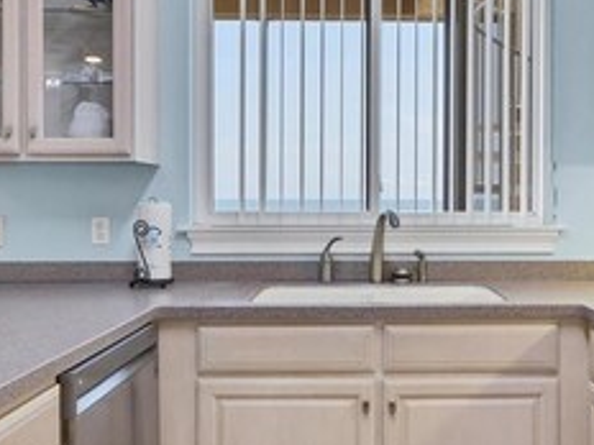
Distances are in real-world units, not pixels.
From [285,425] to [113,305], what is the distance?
0.61 meters

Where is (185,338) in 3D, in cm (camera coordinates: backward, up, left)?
(-235, -34, 32)

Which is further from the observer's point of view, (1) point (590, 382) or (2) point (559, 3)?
(2) point (559, 3)

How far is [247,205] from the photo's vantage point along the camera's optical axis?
2.91 m

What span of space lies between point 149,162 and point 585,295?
1.53m

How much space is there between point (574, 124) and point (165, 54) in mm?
1524

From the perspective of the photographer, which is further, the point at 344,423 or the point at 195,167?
the point at 195,167

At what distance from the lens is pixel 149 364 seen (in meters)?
2.25

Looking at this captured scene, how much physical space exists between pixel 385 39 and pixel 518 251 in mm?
925

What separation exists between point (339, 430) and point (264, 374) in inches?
10.8

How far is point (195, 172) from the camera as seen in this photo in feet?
9.52

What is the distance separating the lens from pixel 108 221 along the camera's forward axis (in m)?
2.91

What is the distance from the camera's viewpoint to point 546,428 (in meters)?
2.25

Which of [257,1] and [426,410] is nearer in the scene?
[426,410]

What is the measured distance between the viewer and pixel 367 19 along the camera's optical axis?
2874mm

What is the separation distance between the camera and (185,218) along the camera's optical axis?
2.91 m

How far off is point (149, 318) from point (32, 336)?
1.58ft

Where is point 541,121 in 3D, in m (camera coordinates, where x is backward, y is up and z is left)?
(-2.82, 0.37, -0.91)

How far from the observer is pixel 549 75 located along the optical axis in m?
2.82

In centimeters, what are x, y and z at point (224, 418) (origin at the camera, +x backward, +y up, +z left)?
(-233, -58, 21)

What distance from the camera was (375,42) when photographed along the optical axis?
2870mm
